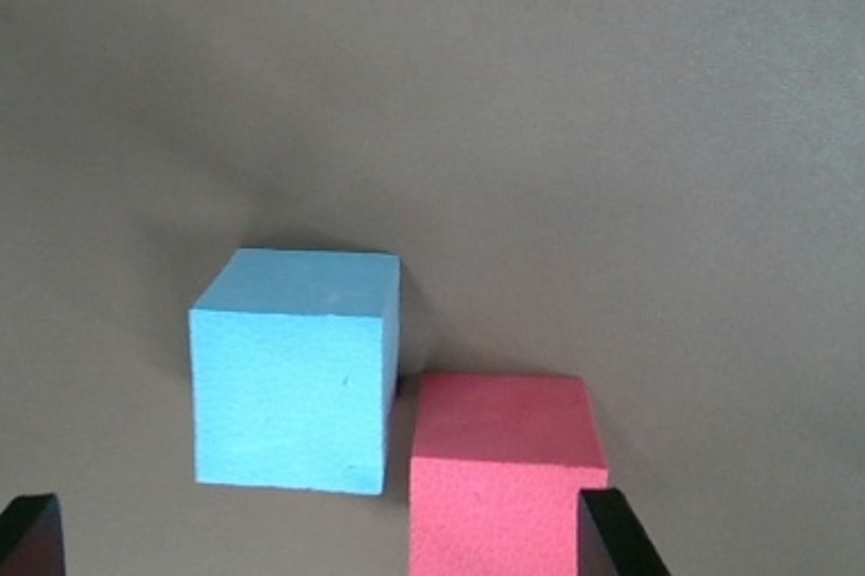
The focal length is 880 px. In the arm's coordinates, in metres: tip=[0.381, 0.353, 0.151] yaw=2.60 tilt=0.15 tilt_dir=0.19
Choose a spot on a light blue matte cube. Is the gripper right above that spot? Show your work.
Light blue matte cube: pixel (294, 326)
Where the gripper would land: (371, 334)
Error right in the image ~ -0.021 m
Error up in the image ~ 0.002 m
Image right, in the arm's axes = (cos(yaw), sin(yaw)) = (cos(2.60), sin(2.60)) = (-0.857, 0.516)
Image up, in the arm's axes = (-sin(yaw), cos(yaw)) = (-0.516, -0.857)
Move = error right * image right + error up * image up = -0.021 * (-0.857, 0.516) + 0.002 * (-0.516, -0.857) = (0.017, -0.013) m
New position = tip + move = (0.381, 0.353) + (0.017, -0.013) = (0.398, 0.340) m
Distance to move = sqrt(0.017**2 + (-0.013)**2) = 0.021 m
Lined up (within 0.02 m)? 0.021 >= 0.02, so no
